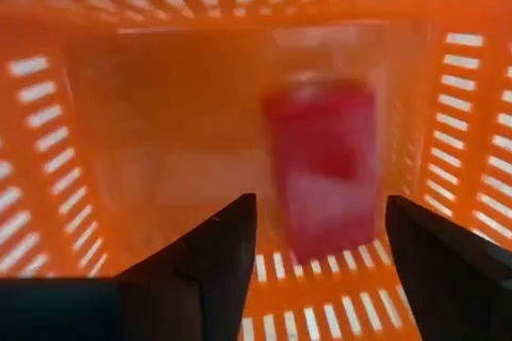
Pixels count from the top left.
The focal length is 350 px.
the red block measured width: 38 mm
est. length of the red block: 66 mm
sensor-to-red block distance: 122 mm
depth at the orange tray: 111 mm
